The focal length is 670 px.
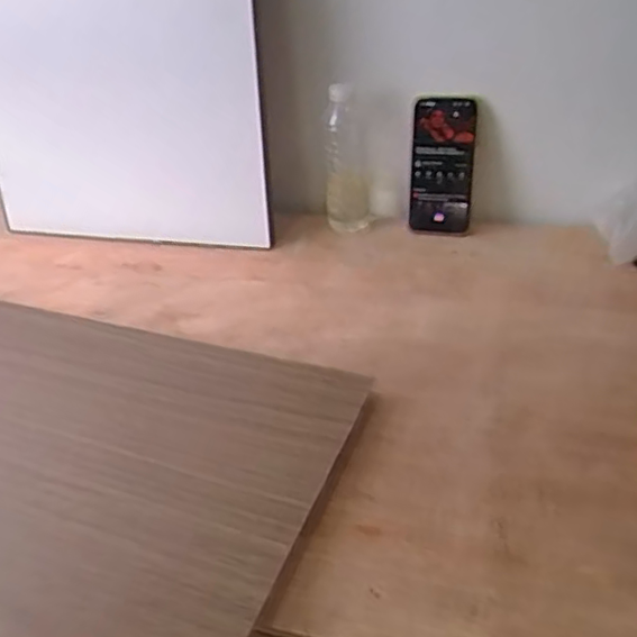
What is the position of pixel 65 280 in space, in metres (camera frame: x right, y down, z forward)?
(-0.314, -0.047, 0.823)

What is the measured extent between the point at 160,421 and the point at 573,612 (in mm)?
345

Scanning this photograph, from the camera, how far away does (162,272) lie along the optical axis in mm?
813

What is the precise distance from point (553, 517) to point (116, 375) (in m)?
0.398

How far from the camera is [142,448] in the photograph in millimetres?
555

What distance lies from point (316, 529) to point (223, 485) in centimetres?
7.7

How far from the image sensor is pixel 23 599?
17.77 inches

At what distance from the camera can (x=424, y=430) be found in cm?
56.7

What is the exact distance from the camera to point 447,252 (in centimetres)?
81.0

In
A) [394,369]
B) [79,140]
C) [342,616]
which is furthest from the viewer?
[79,140]

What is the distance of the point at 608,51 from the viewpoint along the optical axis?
0.735 meters

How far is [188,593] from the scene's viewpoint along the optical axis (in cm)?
44.5

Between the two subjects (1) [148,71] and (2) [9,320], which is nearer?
(2) [9,320]

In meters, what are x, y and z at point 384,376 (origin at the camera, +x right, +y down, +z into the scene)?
(0.061, 0.054, 0.623)

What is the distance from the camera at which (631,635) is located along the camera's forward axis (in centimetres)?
41.6

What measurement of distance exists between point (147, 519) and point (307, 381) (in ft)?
0.585

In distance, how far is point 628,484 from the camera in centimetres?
50.6

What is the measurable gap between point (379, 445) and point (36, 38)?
77.3 cm

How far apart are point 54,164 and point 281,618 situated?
82.7 cm

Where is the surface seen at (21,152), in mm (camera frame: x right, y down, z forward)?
(-463, -259, 1025)

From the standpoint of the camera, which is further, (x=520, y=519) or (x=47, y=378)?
(x=47, y=378)

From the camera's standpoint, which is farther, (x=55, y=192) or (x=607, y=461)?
(x=55, y=192)

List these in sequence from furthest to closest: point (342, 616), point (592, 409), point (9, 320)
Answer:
1. point (9, 320)
2. point (592, 409)
3. point (342, 616)
